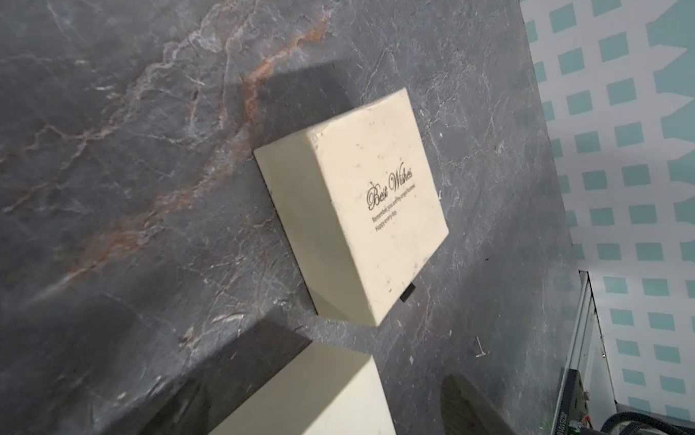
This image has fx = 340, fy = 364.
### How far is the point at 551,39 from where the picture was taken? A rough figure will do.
Approx. 54 centimetres

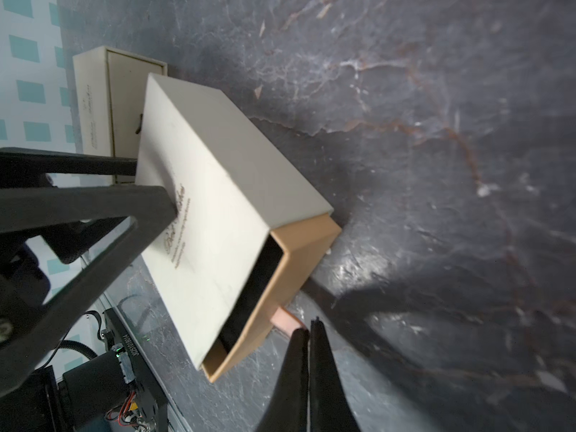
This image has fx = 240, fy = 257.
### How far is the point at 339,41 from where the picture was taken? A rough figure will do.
Approx. 9 centimetres

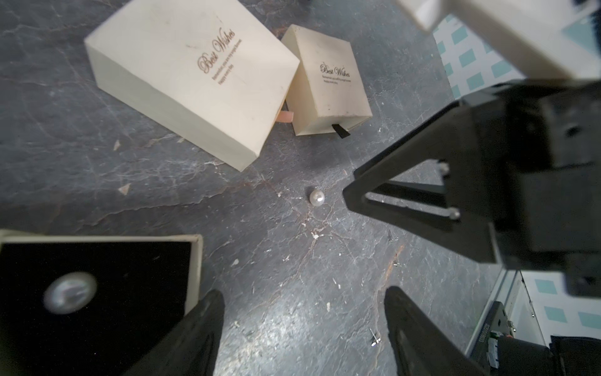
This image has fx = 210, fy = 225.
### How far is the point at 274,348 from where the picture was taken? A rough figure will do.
Approx. 14 centimetres

